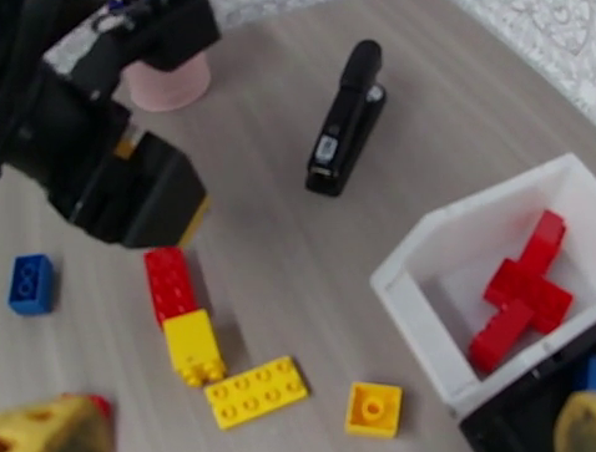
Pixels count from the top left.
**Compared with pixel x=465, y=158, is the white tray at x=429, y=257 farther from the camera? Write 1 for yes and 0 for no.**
0

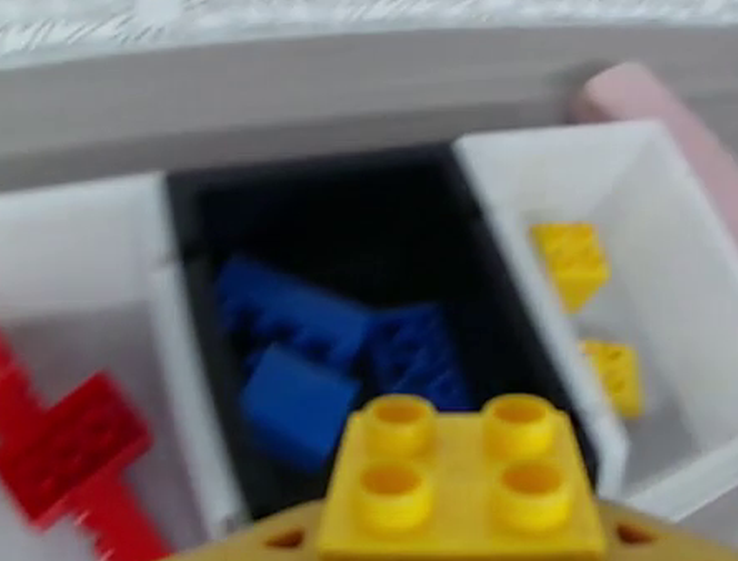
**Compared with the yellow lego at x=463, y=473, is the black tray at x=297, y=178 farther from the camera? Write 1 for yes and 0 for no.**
1

